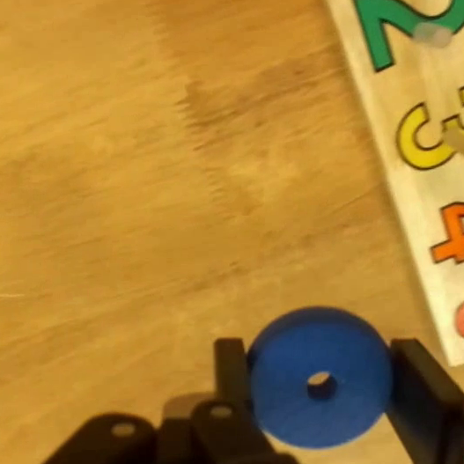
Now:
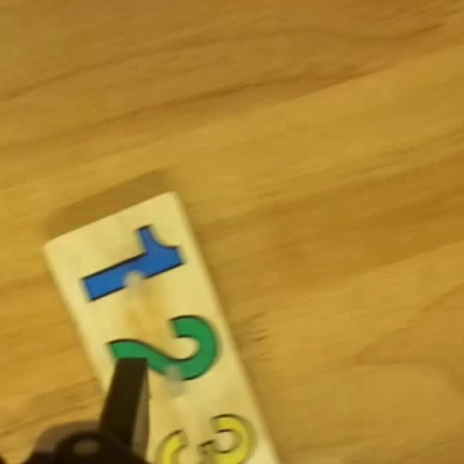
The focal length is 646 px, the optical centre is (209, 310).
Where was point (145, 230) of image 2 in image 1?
out of view
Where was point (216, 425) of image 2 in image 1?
[462, 97]
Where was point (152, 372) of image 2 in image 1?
[400, 35]
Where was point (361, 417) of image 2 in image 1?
out of view
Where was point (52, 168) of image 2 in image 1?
out of view
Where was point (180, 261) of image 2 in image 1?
out of view
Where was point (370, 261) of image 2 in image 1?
out of view
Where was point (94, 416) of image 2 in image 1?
[325, 94]
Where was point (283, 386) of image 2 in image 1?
out of view
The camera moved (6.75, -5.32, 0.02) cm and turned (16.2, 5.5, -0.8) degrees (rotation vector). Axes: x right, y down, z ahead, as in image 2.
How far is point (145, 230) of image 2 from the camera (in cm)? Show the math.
In image 1: out of view, so can't triangulate
Depth ≈ 24.7 cm
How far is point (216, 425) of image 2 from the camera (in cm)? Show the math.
In image 1: (462, 97)
Lens distortion: small
Corrected for the turn = (462, 97) rotated by (-16.2, -5.5, 0.8) degrees = (384, 293)
Shift in x = 384 - 216 = 168 px
Pixels from centre = 384 - 209 = 175 px
Depth = (focal length × move right - pixels from centre × move ahead) / shift = (646 × 6.75 - 175 × 0.02) / 168 = (4360.5 - 3.5) / 168 = 4357 / 168 = 25.9 cm
